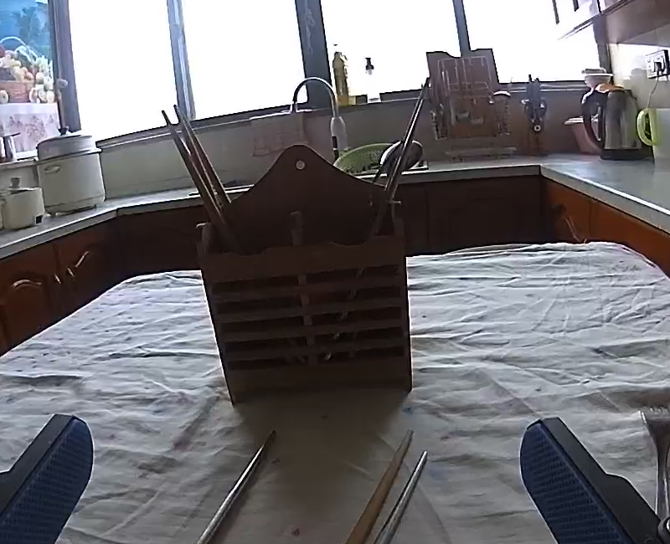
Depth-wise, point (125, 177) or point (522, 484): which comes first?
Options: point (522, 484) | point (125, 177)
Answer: point (522, 484)
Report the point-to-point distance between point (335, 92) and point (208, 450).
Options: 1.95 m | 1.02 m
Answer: 1.95 m
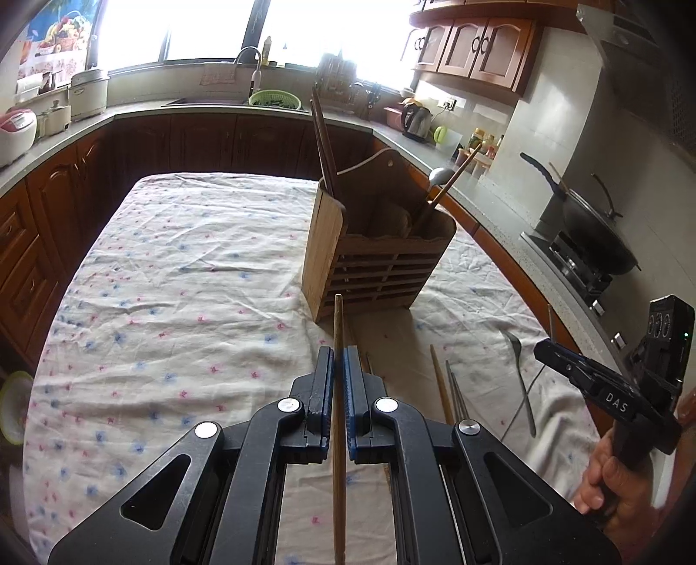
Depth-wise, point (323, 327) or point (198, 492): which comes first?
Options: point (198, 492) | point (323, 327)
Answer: point (198, 492)
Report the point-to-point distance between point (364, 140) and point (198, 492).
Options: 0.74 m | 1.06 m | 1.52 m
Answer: 1.52 m
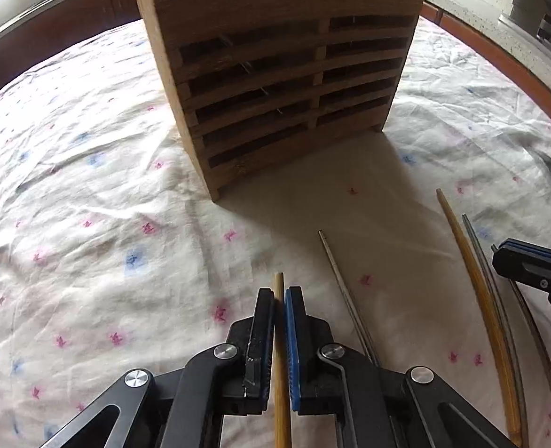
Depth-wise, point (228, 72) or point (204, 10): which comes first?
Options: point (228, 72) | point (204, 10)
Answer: point (204, 10)
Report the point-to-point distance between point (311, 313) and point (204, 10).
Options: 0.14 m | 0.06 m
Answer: 0.14 m
